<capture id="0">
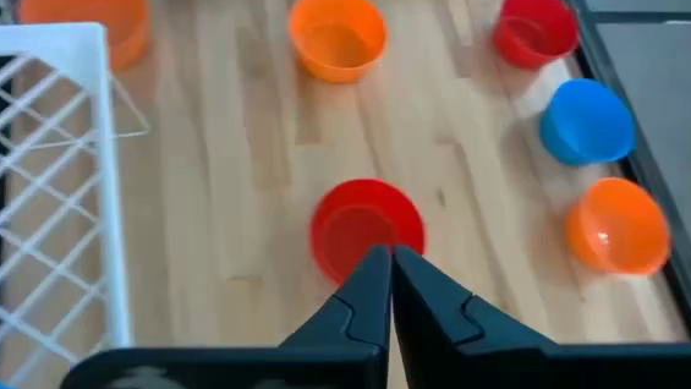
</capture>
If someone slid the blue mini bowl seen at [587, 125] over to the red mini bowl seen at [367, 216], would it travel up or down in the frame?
down
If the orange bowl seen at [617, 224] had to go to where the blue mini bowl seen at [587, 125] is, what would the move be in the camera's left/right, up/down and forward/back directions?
17 millimeters to the left, 134 millimeters up, 37 millimeters forward
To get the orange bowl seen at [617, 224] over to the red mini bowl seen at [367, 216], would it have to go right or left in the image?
left
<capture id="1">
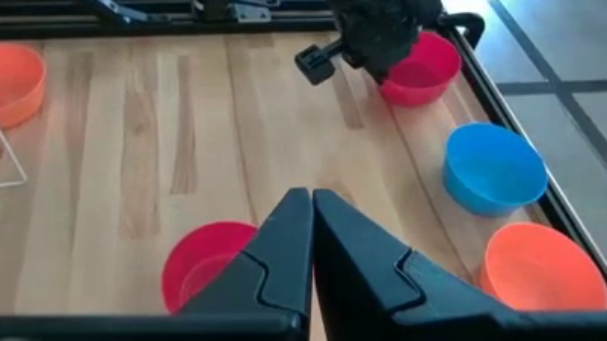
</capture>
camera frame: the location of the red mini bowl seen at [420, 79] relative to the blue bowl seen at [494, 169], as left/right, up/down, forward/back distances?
62 millimeters to the left, 123 millimeters up, 104 millimeters forward
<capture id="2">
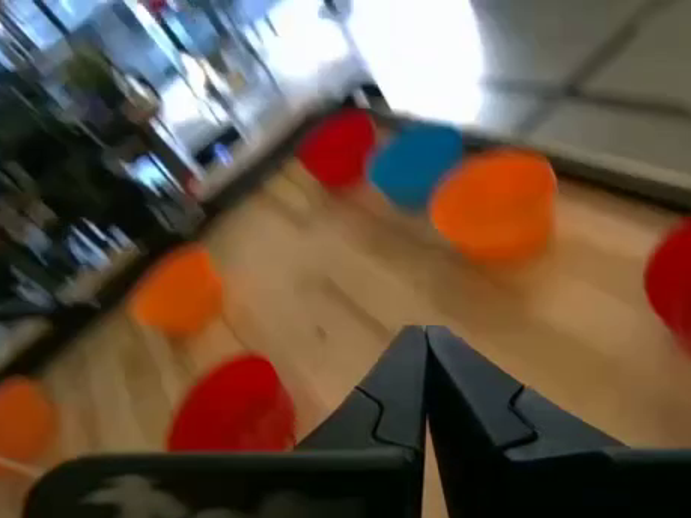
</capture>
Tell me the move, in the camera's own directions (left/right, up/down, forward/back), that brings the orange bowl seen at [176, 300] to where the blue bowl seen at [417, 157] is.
307 millimeters to the right, 178 millimeters up, 21 millimeters back
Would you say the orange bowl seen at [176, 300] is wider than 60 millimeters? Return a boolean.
true
